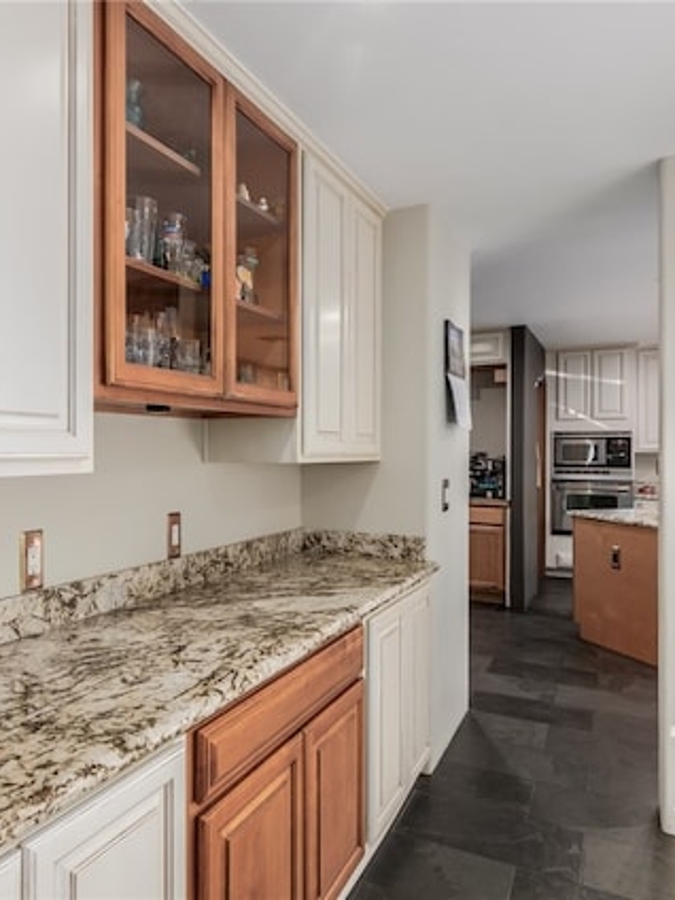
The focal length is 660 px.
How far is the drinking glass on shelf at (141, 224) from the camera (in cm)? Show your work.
Endpoints: (143, 195), (143, 261)
True size ≈ 15.3 cm
Apparent size = 261 − 195 = 66 px
Distance from the camera = focal length × true size / apparent size = 660 × 15.3 / 66 = 153.0 cm
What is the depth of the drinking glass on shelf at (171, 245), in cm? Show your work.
Endpoints: (173, 212), (173, 271)
True size ≈ 14.8 cm
Apparent size = 271 − 212 = 59 px
Distance from the camera = focal length × true size / apparent size = 660 × 14.8 / 59 = 165.6 cm
